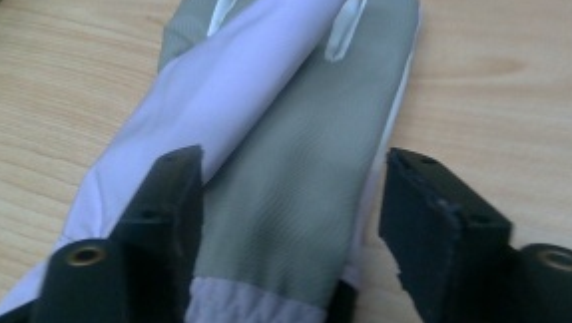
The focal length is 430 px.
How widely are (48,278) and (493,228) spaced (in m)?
0.068

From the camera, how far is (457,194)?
3.17 inches

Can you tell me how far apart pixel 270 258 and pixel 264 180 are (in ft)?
0.084

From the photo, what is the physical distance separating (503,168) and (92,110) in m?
0.184

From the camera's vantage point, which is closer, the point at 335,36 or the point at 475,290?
the point at 475,290

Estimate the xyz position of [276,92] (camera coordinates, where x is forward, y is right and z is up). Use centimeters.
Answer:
(14.0, -0.3, 2.2)

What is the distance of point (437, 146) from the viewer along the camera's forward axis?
176 millimetres

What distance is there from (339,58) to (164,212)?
4.83 inches

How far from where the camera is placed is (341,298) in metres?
0.107

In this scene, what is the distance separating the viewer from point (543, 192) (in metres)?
0.162

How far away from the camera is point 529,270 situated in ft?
0.220

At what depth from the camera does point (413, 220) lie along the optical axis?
8.6cm

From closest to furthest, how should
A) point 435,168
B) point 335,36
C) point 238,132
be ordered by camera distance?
point 435,168 < point 238,132 < point 335,36

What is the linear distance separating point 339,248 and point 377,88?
76 mm

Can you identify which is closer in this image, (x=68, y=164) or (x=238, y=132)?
(x=238, y=132)

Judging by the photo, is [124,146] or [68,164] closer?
[124,146]

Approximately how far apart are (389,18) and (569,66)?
3.05 inches

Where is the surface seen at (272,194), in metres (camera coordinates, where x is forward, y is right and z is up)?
(0.120, -0.004, -0.009)

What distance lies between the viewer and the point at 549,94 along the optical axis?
184 millimetres

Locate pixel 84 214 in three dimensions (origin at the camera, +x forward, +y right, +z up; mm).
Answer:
(130, -63, -16)

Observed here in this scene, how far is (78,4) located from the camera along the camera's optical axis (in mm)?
258

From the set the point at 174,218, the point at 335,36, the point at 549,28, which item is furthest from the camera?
the point at 549,28

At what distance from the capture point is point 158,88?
6.22 inches
